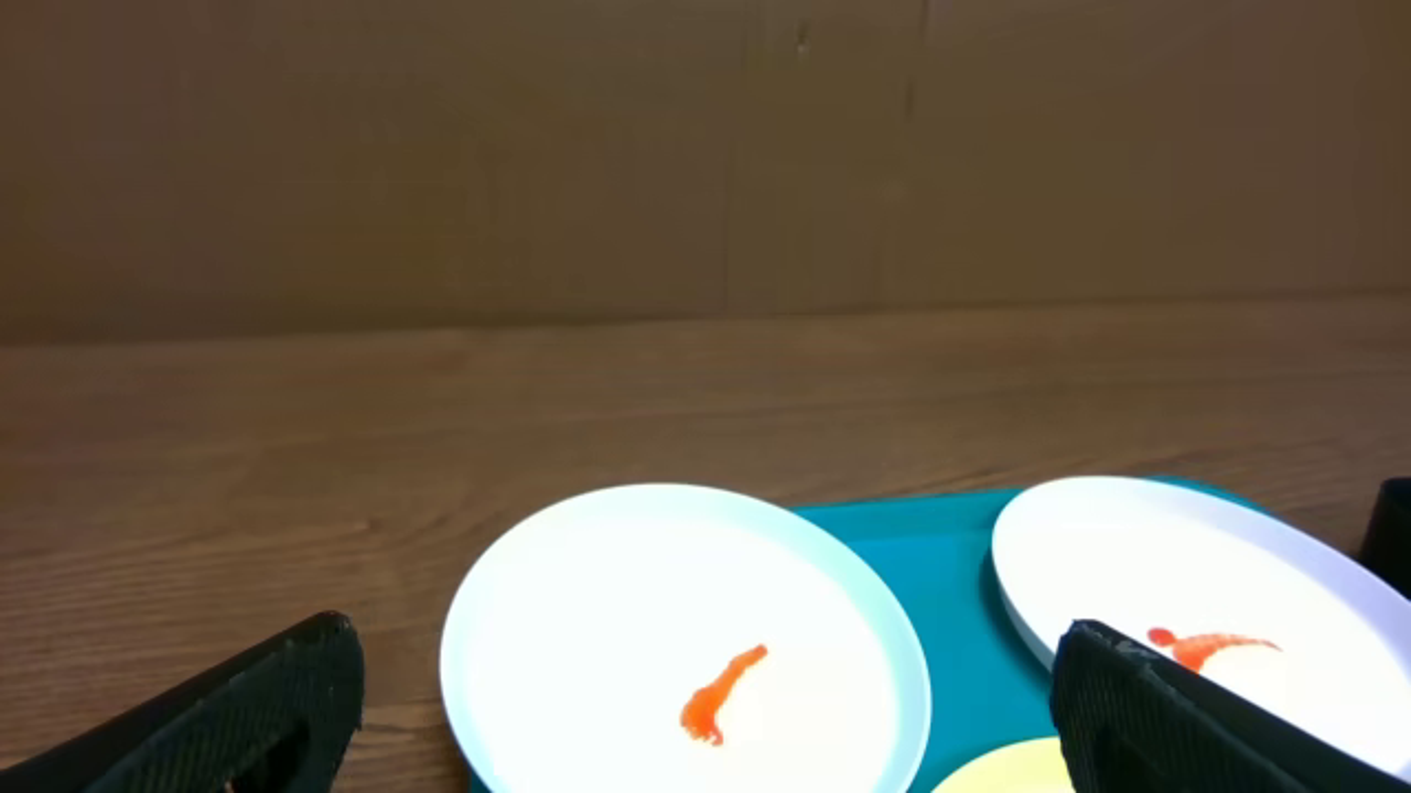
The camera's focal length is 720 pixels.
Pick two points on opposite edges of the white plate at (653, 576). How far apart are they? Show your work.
Physical size ≈ 18.2 cm
Opposite edges: (444, 638), (916, 638)
Apparent size = 916 - 444 = 472 px
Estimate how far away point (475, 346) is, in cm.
56.9
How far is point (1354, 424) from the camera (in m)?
0.519
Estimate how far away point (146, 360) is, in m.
0.525
